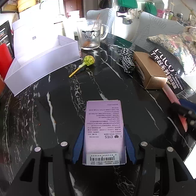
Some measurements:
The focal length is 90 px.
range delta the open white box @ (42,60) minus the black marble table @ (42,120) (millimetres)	47
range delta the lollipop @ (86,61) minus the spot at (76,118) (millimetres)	72
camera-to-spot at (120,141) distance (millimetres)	98
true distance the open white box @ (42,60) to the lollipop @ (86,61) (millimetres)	111
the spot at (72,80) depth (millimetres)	193
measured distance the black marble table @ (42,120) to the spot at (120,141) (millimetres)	129
